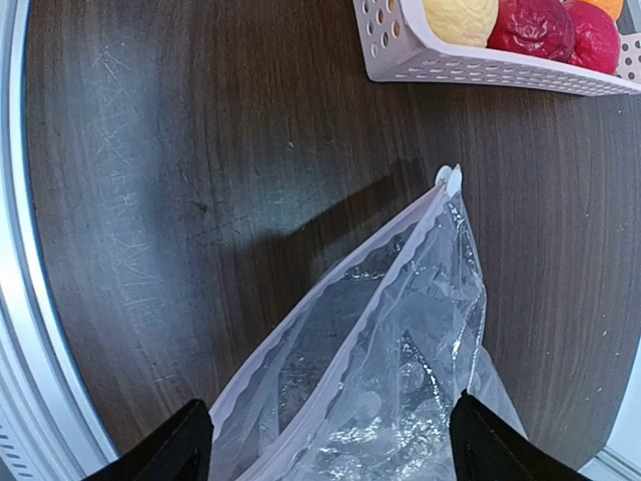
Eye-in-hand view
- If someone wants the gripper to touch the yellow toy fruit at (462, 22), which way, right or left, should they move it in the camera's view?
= right
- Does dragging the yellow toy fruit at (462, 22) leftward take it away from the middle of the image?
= no
